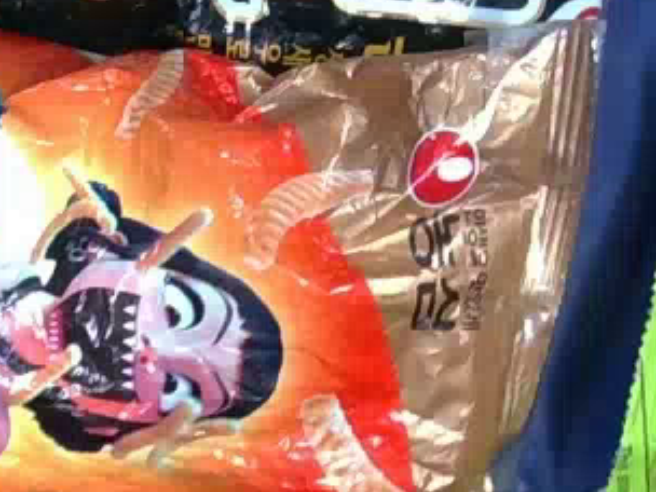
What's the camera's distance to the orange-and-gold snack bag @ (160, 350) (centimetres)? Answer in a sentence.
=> The orange-and-gold snack bag @ (160, 350) is at a depth of 18.6 cm.
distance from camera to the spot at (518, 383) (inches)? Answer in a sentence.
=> Measured from the camera, the spot at (518, 383) is 7.7 in away.
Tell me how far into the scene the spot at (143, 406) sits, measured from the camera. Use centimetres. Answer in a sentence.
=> The distance from the camera to the spot at (143, 406) is 18.9 cm.
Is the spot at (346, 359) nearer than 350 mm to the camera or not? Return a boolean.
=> True
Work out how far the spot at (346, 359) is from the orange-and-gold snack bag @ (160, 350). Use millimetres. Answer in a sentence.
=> Taking depth into account, the spot at (346, 359) and the orange-and-gold snack bag @ (160, 350) are 41 mm apart.
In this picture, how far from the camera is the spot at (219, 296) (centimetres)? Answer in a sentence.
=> The z-distance from the camera to the spot at (219, 296) is 18.3 cm.
